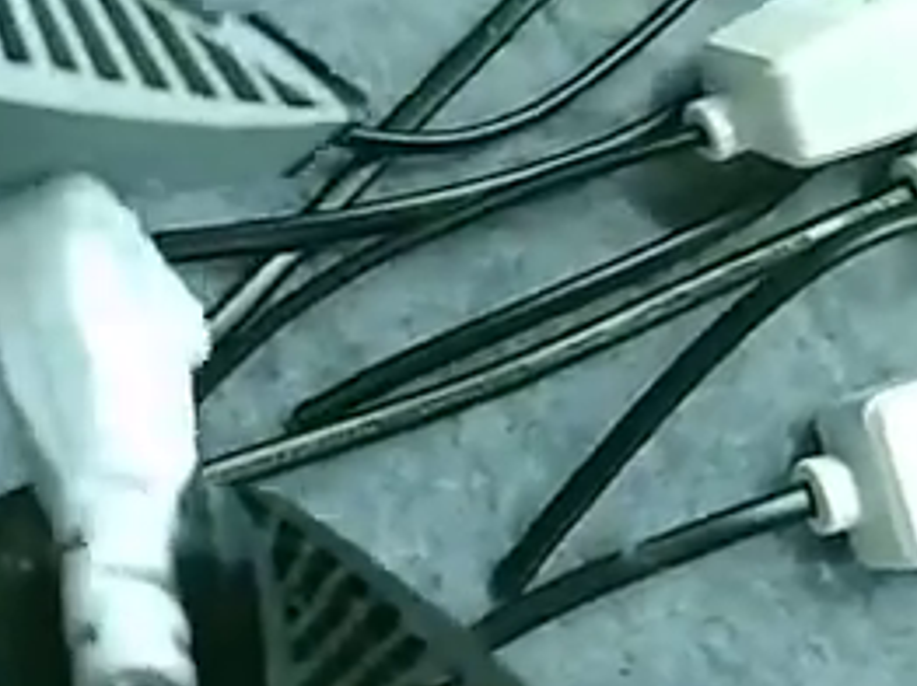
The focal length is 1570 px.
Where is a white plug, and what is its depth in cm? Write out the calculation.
Pixel: (82, 365)
Endpoints: (47, 182), (195, 675)
Apparent size = sqrt((195 - 47)**2 + (675 - 182)**2) = 515 px
Physical size ~ 3.8 cm
Distance = focal length * physical size / apparent size = 1570 * 3.8 / 515 = 11.6 cm
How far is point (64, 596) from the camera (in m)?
0.12
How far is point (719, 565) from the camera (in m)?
0.25
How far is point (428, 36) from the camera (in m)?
0.26
